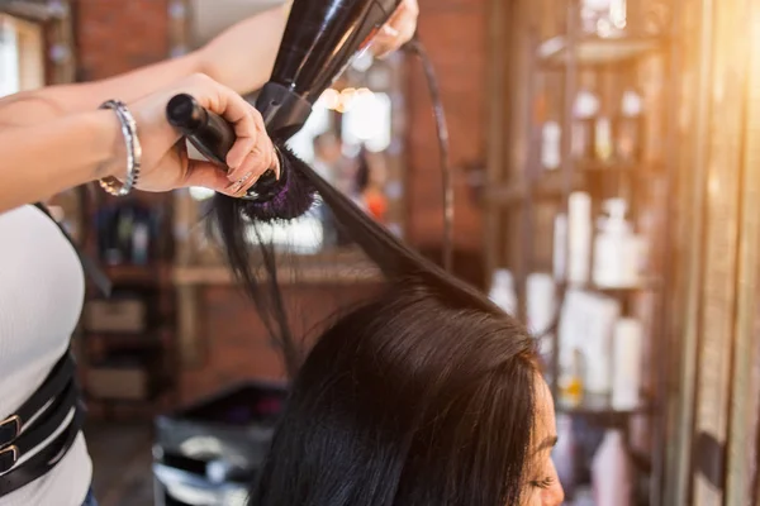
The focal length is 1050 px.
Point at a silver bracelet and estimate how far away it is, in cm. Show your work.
Position in the image: (131, 152)
Edge pixels: (122, 196), (126, 105)
Span in the image = sqrt((126 - 122)^2 + (196 - 105)^2) = 91 px
Real span ≈ 7.2 cm
Depth = focal length * real span / span in the image = 1050 * 7.2 / 91 = 83.1 cm
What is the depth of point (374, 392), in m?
0.974
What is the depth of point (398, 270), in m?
1.028
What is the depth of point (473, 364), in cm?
96.5
